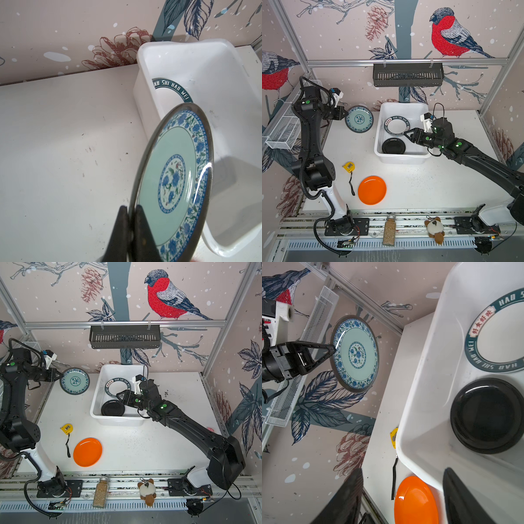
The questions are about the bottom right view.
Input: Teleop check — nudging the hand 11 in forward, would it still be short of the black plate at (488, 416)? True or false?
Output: false
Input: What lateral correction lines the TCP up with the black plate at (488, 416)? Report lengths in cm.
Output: 18.5 cm to the right
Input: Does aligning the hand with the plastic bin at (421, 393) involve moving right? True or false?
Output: true
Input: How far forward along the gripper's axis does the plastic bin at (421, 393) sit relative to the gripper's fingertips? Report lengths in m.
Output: 0.220 m
